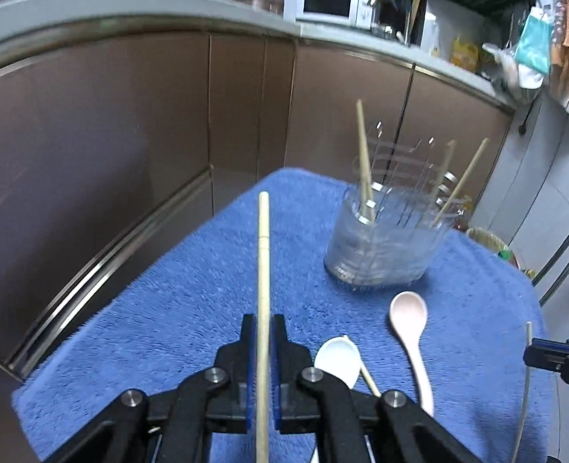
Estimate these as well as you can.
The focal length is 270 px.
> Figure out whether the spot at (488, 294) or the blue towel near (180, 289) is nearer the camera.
The closer one is the blue towel near (180, 289).
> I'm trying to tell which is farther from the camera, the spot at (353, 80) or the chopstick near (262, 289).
The spot at (353, 80) is the farther one.
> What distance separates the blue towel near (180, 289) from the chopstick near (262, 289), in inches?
Looks like 6.9 in.
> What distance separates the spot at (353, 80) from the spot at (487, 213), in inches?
28.8 in or so.
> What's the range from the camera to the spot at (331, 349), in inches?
It's about 8.8 in away.
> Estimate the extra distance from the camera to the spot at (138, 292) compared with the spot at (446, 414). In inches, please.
Around 2.8 in, I think.
